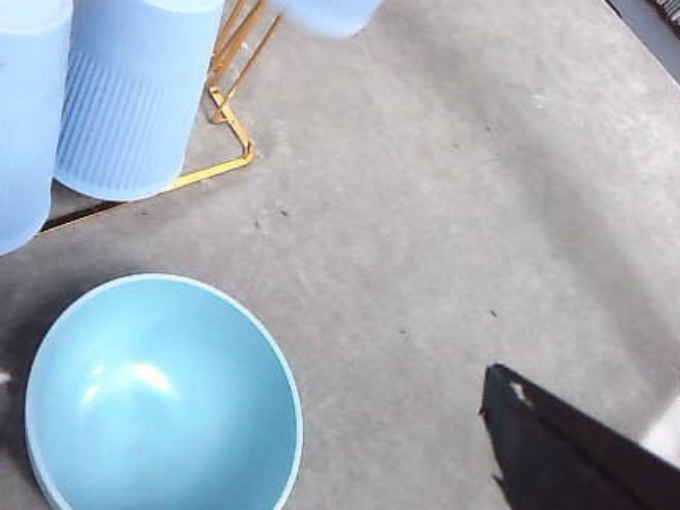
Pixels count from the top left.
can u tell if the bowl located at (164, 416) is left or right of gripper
Easy: left.

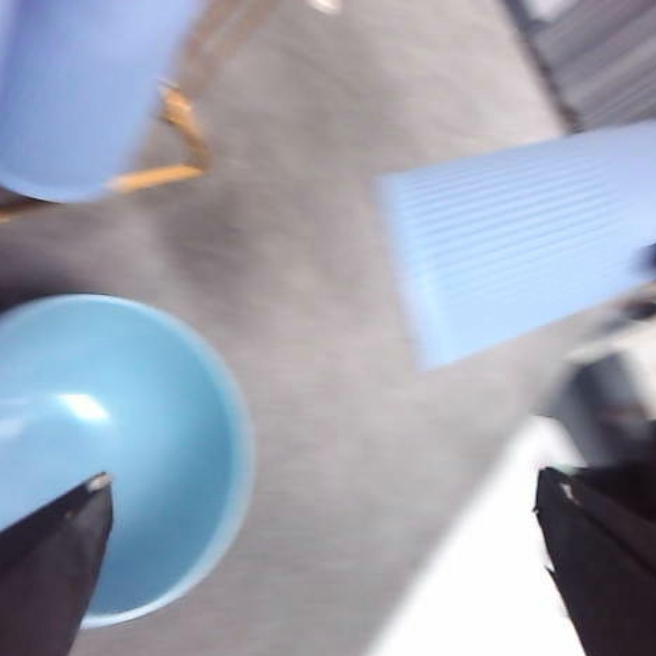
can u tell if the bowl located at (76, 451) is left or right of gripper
Easy: left.

